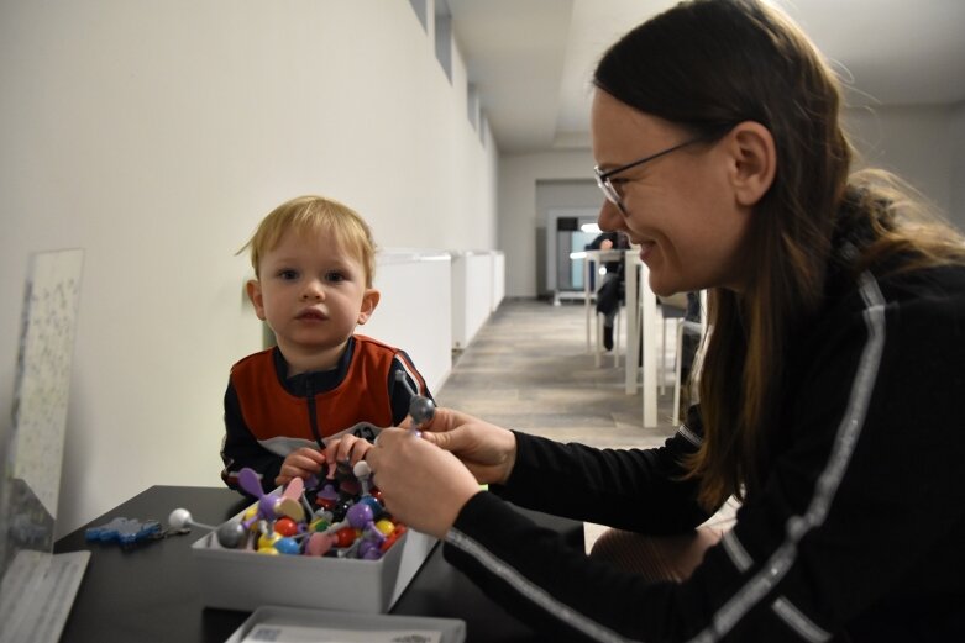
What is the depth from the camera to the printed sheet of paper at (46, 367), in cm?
69.3
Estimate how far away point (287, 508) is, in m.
0.750
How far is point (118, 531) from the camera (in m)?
0.855
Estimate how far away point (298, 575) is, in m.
0.661
